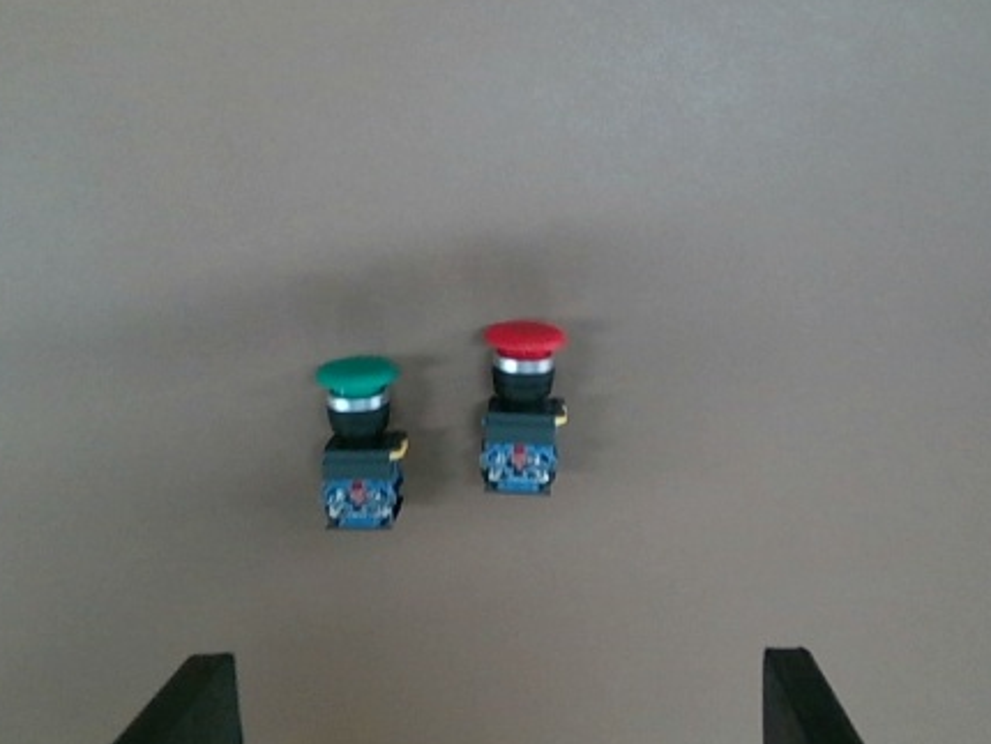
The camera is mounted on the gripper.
> Is it wrong to say the red button at pixel x=526, y=339 isn't to the right of the green-capped button at pixel x=358, y=378?
yes
> Numbering them 1 and 2 from the right in this photo, which gets number 1, the red button at pixel x=526, y=339 or the green-capped button at pixel x=358, y=378?
the red button
